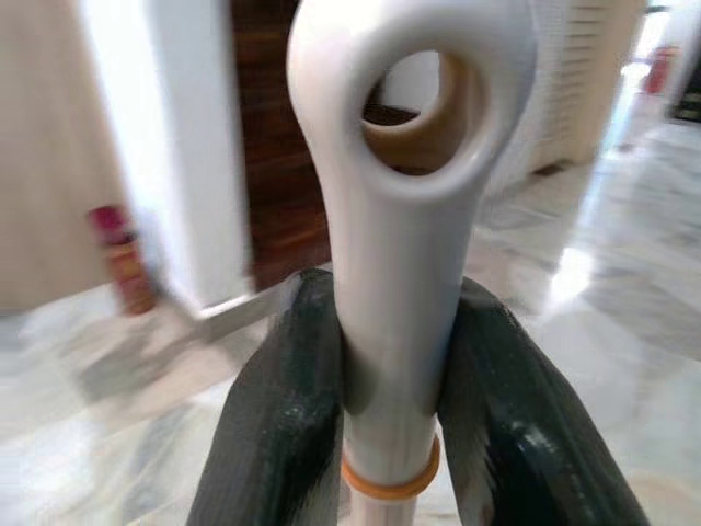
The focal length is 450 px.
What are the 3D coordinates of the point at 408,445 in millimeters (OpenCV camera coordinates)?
(10, 36, 88)

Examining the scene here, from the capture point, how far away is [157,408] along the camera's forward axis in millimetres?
948

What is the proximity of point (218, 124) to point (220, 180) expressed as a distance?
0.12 metres

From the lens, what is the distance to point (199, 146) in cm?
89.8

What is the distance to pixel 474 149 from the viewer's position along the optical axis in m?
0.06

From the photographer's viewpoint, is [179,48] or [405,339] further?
[179,48]

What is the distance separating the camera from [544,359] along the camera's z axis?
71 mm

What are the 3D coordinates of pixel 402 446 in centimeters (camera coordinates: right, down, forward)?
(0.9, 3.7, 8.8)

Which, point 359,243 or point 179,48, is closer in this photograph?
point 359,243

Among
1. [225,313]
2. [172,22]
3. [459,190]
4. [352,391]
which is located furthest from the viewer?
[225,313]

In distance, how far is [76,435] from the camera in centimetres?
89.2

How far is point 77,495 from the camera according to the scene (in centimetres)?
80.0

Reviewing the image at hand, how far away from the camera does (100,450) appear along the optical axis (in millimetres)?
867

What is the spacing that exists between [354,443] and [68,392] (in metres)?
1.12

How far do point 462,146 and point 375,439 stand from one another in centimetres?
5.7

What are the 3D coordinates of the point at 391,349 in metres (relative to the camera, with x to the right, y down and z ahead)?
(0.006, 0.014, 0.070)

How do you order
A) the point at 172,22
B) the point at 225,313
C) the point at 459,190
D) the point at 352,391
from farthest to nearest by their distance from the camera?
the point at 225,313
the point at 172,22
the point at 352,391
the point at 459,190

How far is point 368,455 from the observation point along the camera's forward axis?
91mm

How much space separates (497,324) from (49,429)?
1100 mm

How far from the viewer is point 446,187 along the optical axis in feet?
0.19

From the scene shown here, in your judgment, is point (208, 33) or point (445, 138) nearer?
point (445, 138)

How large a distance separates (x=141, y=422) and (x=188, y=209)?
0.45 m

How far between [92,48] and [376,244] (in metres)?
1.22
